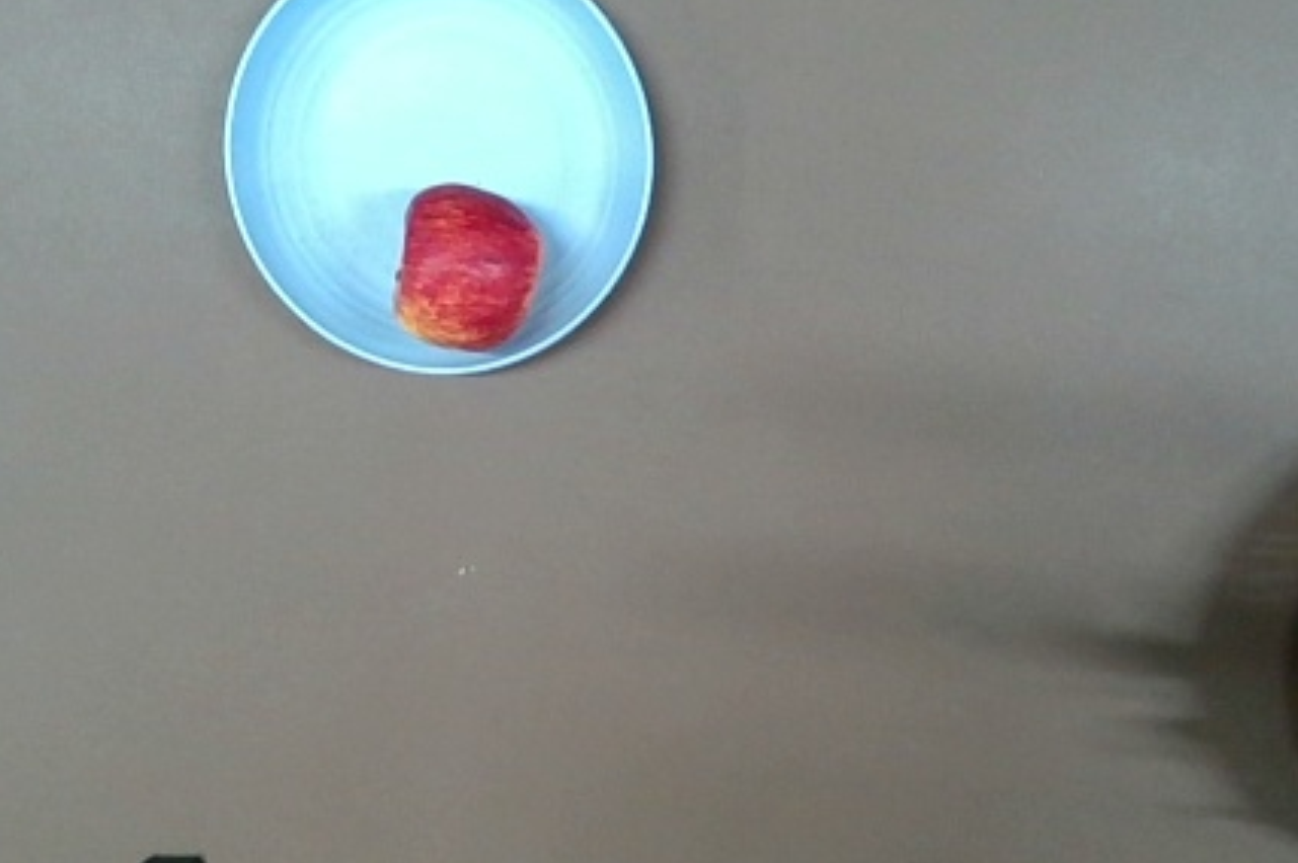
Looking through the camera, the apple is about 502 mm away.
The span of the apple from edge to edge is 59 mm.
